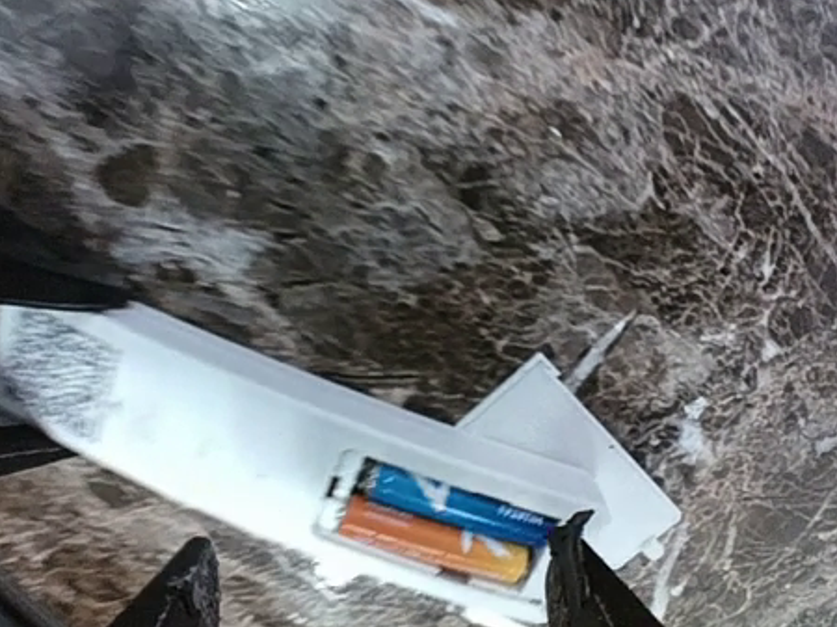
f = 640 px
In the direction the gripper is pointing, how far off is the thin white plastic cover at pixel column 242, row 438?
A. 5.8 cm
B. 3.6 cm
B
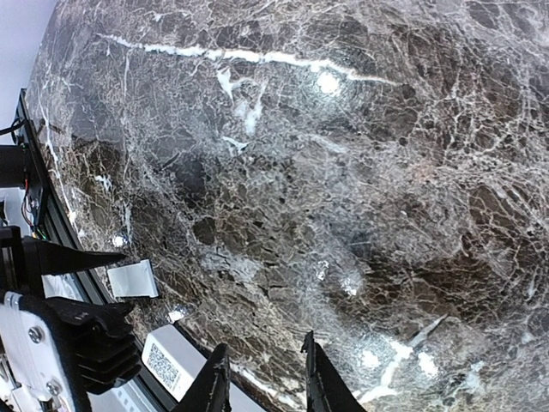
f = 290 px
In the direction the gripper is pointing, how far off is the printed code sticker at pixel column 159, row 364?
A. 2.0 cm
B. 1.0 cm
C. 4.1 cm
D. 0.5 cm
C
